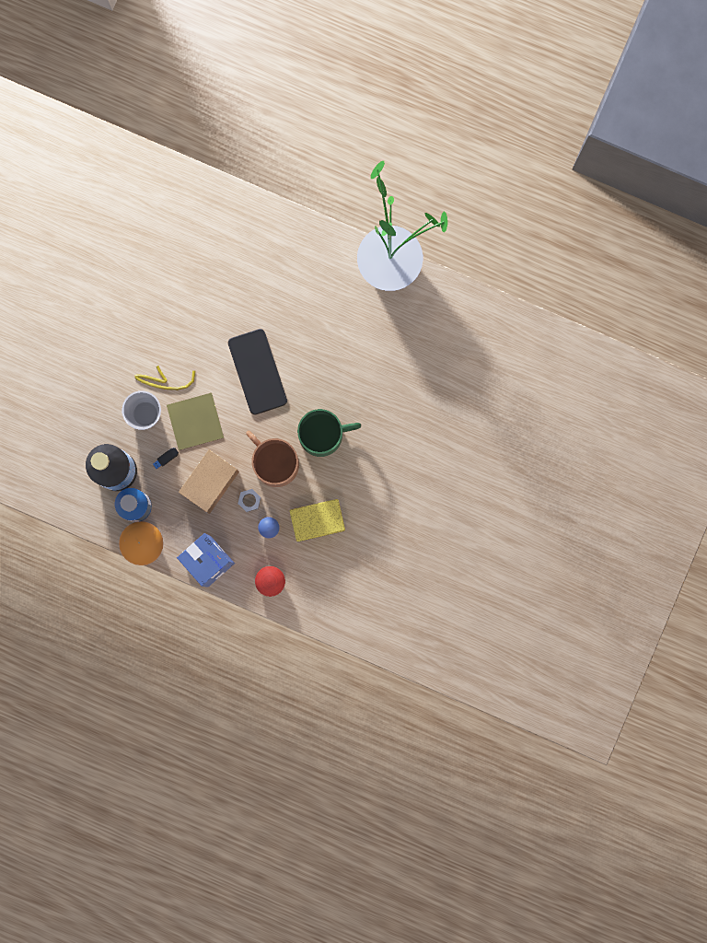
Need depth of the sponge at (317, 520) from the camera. 4.29 meters.
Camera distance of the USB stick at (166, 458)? 4.32 meters.
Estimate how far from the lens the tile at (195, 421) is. 4.33 meters.
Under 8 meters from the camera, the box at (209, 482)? Yep.
